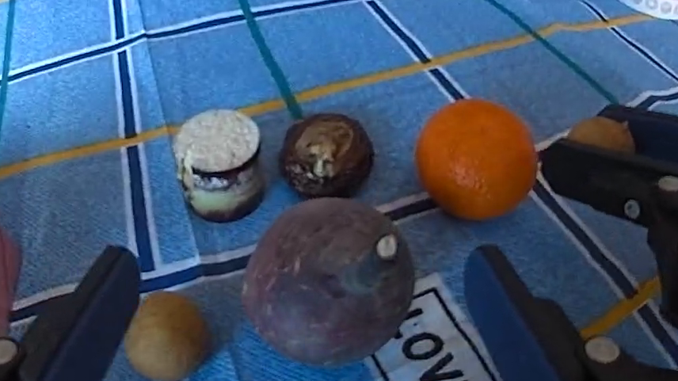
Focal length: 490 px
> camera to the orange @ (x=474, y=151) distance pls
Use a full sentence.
The orange @ (x=474, y=151) sits 6.4 inches from the camera.
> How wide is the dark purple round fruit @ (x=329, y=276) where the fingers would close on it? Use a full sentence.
Side to side, the width of the dark purple round fruit @ (x=329, y=276) is about 1.8 inches.
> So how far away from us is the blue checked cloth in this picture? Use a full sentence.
The distance from the camera to the blue checked cloth is 10.3 inches.
